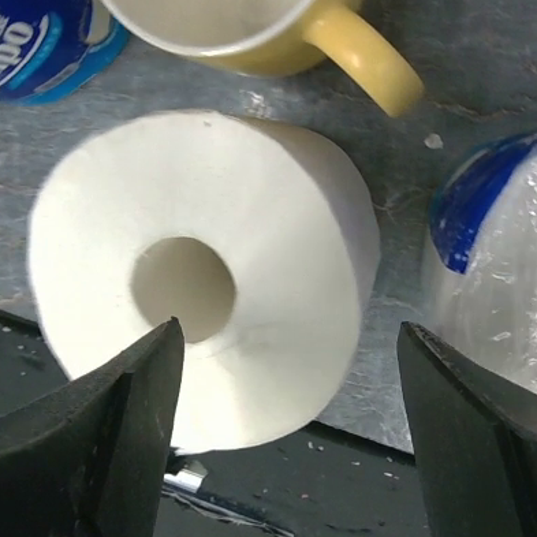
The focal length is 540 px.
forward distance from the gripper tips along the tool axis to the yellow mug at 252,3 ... 6 inches
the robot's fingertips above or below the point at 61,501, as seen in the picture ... above
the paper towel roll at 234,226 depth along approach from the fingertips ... 1 inch
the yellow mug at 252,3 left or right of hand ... left
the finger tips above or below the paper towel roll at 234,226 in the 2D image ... below
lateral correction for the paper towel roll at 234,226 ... left
